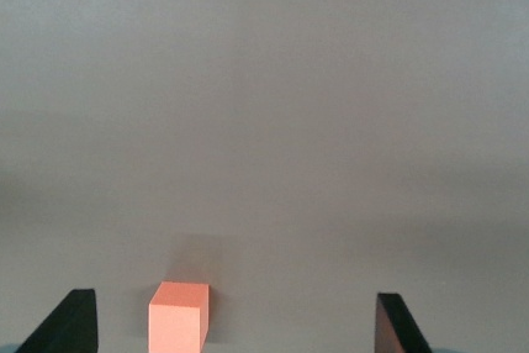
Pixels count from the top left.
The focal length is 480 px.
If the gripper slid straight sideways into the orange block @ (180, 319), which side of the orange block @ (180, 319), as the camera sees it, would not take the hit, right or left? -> left
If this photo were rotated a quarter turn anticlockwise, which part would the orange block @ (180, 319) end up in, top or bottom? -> bottom
